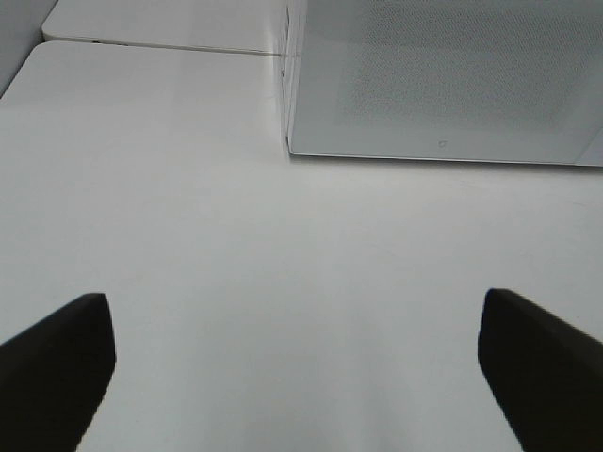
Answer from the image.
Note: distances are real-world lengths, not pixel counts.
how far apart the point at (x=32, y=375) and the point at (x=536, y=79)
roughly 0.507 m
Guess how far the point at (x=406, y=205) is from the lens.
roughly 0.513 m
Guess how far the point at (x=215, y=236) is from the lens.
roughly 0.466 m
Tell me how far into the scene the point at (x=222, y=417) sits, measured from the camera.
roughly 0.351 m
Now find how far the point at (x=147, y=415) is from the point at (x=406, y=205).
roughly 0.324 m
